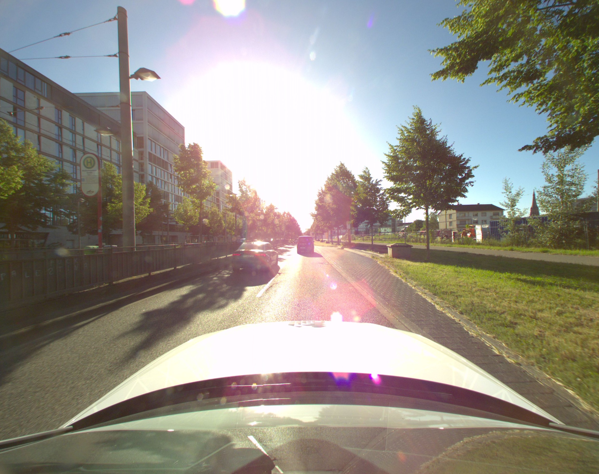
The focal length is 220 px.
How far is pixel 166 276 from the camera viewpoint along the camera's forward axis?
7.79 meters

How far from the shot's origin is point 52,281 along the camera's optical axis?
14.7ft

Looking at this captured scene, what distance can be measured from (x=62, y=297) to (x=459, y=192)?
13.6 m

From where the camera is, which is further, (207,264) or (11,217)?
(11,217)

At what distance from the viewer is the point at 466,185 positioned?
9.99 meters

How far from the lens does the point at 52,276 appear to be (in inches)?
176

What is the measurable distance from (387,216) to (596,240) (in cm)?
1252

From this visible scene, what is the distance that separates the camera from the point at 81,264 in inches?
199

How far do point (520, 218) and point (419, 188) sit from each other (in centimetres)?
1405

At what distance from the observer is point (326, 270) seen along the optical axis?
10.5 metres

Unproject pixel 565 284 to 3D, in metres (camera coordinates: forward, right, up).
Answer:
(6.01, 7.03, -1.29)

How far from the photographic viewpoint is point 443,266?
372 inches

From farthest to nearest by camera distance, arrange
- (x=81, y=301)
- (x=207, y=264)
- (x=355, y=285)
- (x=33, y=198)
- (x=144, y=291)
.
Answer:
(x=33, y=198)
(x=207, y=264)
(x=355, y=285)
(x=144, y=291)
(x=81, y=301)

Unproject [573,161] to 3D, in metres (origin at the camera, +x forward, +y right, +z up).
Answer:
(15.23, 18.35, 4.95)

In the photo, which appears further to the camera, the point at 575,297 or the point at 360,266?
the point at 360,266

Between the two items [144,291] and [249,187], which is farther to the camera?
[249,187]

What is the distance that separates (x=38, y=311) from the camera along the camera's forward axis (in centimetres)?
408

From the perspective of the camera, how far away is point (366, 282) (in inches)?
292

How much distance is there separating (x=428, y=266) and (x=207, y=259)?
10347 millimetres

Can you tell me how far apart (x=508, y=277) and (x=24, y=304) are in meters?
11.8

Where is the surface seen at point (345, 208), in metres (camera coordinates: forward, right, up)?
(29.77, 5.53, 3.53)

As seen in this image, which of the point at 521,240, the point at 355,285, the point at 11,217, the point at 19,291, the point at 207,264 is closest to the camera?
the point at 19,291

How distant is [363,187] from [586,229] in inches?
581
